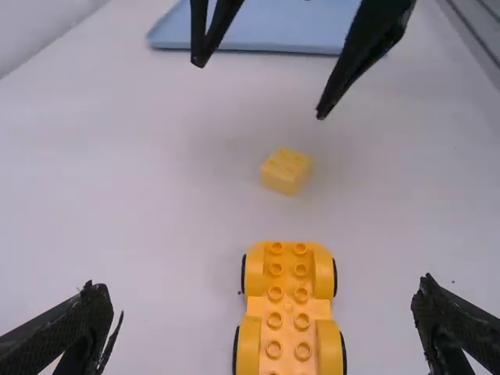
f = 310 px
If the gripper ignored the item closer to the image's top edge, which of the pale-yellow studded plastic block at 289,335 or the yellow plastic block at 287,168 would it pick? the pale-yellow studded plastic block
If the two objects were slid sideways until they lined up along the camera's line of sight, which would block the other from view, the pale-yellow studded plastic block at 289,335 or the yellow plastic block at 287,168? the pale-yellow studded plastic block
